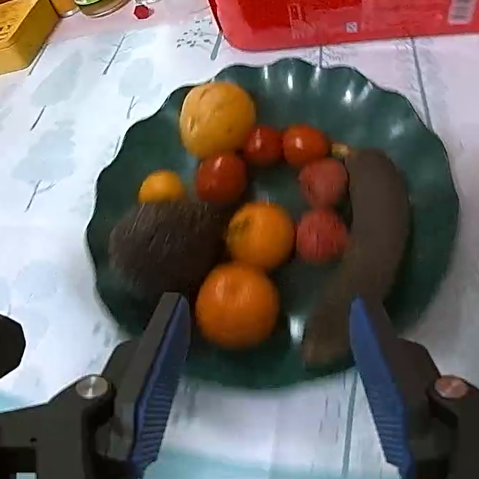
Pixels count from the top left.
- is the small red fruit @ (x=222, y=175) left or right of the dark green wavy dish @ (x=339, y=101) in this picture?
= left
- Would the rough red round fruit @ (x=320, y=235) be too wide for fingers opened to 10 mm?
= yep
- Taking the rough red round fruit @ (x=320, y=235) as the fixed target, in which direction, right or left, must the small red fruit @ (x=222, y=175) travel within the frame?
= right
